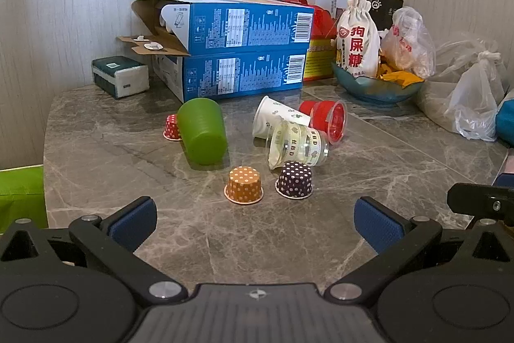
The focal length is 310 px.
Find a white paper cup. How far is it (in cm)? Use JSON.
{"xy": [269, 111], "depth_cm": 46.7}
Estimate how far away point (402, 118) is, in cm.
63.4
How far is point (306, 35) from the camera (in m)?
0.696
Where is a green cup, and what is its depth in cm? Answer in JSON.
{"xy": [201, 125], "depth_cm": 41.3}
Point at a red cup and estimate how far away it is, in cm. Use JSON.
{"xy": [328, 116], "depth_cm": 47.3}
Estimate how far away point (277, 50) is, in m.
0.665
